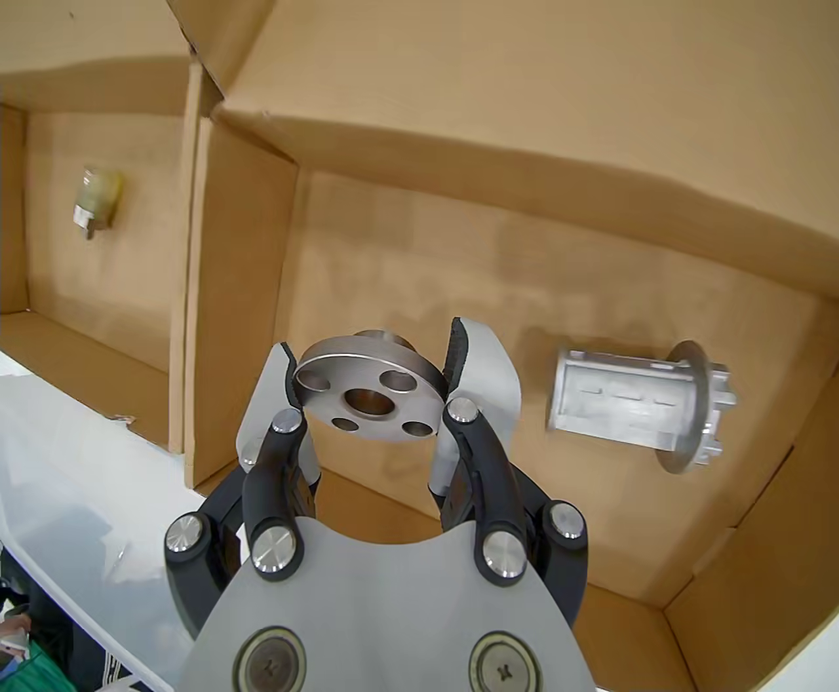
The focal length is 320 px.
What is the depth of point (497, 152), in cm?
12.0
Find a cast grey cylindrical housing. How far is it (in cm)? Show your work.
Location: (638, 407)
Opposite edges: (556, 370), (720, 418)
Span in the image = √((720 − 556)² + (418 − 370)²) = 171 px
Real span ≈ 6.5 cm
Depth = focal length × real span ÷ span in the image = 320 × 6.5 ÷ 171 = 12.2 cm
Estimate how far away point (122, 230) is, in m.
0.258
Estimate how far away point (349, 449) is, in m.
0.225
